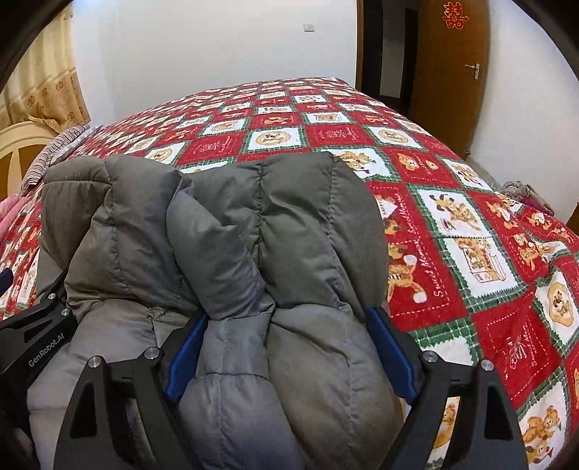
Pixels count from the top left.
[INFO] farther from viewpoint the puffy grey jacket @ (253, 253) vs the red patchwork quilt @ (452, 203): The red patchwork quilt
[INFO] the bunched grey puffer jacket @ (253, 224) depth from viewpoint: 107 millimeters
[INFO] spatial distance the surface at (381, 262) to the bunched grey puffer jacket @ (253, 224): 65 millimeters
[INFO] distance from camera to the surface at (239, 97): 561 millimeters
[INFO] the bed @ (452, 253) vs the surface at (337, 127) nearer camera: The bed @ (452, 253)
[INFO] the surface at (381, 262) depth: 102 millimeters
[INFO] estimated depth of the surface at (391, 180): 202 millimeters
